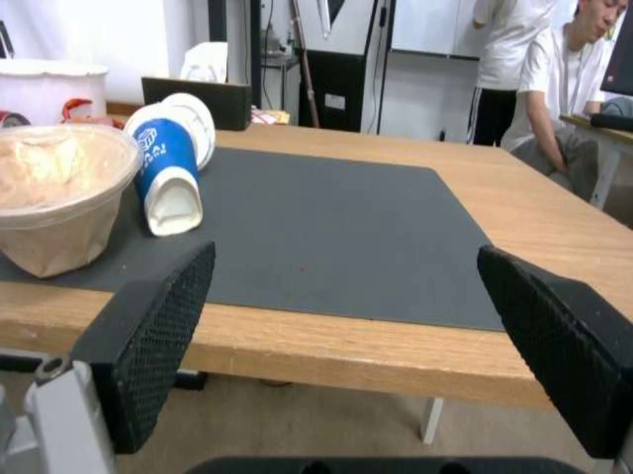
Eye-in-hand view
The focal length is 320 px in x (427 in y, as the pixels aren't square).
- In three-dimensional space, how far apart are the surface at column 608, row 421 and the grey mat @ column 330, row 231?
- That's roughly 293 millimeters.
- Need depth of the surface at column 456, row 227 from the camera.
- The depth is 379 millimeters.
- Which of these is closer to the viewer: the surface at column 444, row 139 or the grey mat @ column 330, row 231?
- It looks like the grey mat @ column 330, row 231 is nearer.
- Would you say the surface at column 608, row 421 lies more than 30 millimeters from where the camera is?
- yes
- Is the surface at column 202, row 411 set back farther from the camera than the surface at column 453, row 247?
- yes
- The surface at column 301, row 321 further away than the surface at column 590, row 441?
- yes
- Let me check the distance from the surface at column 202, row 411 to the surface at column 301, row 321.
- That's roughly 984 millimeters.
